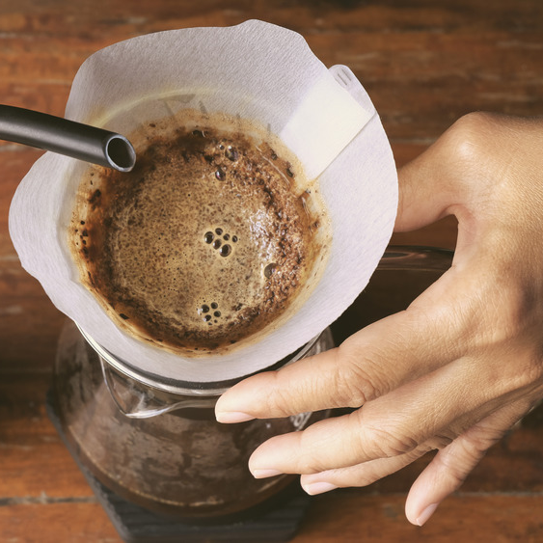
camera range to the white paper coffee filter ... 310 mm
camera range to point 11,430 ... 427 mm
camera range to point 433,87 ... 454 mm
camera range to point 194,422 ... 338 mm
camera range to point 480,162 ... 302 mm
